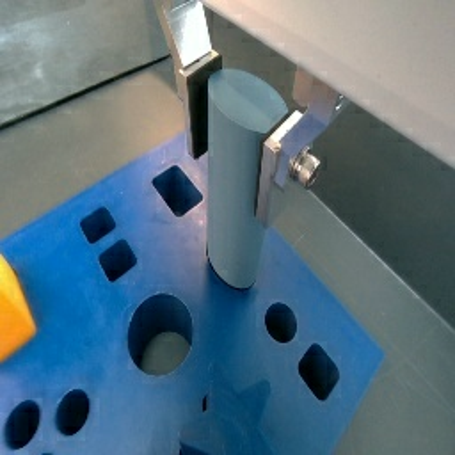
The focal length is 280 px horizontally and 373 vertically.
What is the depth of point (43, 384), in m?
0.164
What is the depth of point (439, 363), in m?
0.239
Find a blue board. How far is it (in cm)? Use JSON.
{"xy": [135, 256], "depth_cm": 21.0}
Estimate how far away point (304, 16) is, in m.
0.073
